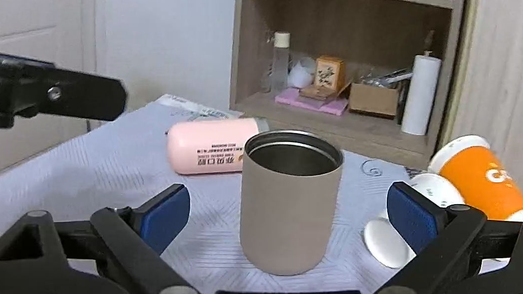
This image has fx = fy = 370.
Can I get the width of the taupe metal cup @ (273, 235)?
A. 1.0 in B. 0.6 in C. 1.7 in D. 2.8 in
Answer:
D
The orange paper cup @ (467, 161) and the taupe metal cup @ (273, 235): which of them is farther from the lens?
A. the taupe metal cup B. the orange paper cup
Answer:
B
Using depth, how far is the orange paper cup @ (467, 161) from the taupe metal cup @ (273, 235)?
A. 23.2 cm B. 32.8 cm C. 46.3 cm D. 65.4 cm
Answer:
A
